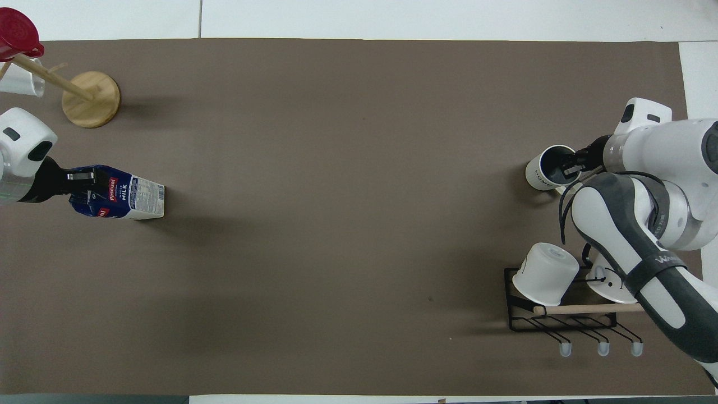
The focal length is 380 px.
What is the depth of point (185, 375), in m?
0.81
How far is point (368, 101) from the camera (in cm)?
88.1
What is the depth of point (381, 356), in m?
0.82
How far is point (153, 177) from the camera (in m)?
0.86
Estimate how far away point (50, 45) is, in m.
0.91
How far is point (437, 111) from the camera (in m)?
0.88
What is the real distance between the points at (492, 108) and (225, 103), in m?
0.61
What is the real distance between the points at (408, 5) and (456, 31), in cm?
13.2
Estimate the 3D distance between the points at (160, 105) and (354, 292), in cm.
61.2
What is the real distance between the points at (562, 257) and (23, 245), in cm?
112.3
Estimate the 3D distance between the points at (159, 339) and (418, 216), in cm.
61.3
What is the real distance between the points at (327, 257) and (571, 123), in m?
0.63
